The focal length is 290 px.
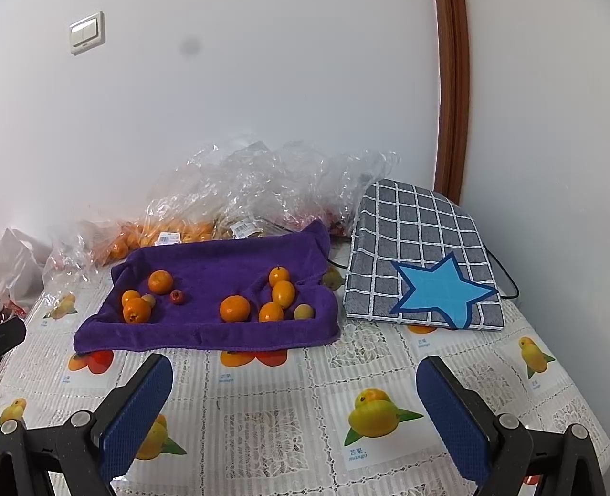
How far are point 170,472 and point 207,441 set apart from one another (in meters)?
0.054

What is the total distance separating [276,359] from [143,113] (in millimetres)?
560

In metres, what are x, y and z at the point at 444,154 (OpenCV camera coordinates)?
(0.342, -0.235, 0.643)

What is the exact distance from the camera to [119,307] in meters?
0.386

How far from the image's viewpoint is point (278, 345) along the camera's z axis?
339 mm

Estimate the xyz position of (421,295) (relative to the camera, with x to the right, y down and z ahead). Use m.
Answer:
(0.165, 0.064, 0.387)

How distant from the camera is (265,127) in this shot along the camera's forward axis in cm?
58.8

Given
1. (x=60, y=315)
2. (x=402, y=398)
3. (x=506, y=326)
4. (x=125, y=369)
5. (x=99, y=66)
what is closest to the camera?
(x=402, y=398)

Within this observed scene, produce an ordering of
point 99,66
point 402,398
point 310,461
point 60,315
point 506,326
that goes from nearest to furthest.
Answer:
point 310,461
point 402,398
point 506,326
point 60,315
point 99,66

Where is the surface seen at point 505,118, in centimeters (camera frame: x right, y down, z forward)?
(40.2, -26.9, 44.7)

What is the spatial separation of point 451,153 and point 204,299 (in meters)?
0.636

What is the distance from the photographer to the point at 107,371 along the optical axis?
0.302 m

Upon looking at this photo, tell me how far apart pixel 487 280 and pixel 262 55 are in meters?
0.587

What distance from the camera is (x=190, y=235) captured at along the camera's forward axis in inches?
21.34

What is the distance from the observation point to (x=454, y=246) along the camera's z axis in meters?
0.465

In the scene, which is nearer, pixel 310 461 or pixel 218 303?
pixel 310 461

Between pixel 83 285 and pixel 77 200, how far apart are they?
10.05 inches

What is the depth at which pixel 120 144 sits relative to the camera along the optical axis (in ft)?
1.760

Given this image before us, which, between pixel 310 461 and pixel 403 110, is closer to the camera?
pixel 310 461

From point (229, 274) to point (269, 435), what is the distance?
0.934ft

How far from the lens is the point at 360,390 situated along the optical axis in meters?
0.293

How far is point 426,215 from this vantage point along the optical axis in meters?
0.514

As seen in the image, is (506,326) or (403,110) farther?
(403,110)
